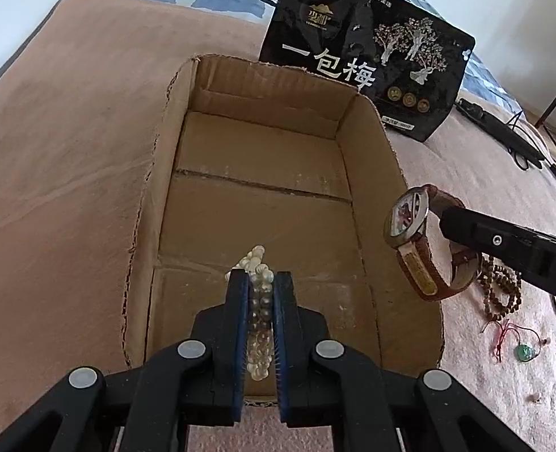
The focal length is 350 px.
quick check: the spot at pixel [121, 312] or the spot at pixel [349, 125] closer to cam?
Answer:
spot at pixel [121, 312]
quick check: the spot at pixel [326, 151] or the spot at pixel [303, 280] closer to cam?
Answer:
spot at pixel [303, 280]
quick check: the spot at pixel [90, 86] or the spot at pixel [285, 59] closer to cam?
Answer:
spot at pixel [90, 86]
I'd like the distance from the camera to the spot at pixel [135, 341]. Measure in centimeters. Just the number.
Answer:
15.2
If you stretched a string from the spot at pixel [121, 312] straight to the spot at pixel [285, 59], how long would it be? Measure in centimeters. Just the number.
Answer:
29.0
